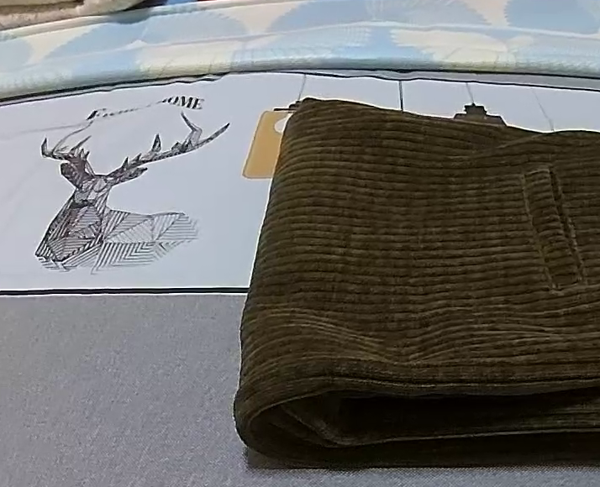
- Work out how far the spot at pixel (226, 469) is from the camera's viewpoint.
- approximately 0.283 m
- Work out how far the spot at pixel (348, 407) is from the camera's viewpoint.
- approximately 0.267 m
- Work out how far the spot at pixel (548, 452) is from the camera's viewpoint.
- approximately 0.271 m
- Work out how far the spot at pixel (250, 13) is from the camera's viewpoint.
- approximately 0.799 m
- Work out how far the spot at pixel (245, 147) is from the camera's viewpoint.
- approximately 0.518 m
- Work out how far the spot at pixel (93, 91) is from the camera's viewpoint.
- approximately 0.650 m
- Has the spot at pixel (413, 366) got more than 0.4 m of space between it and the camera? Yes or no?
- no
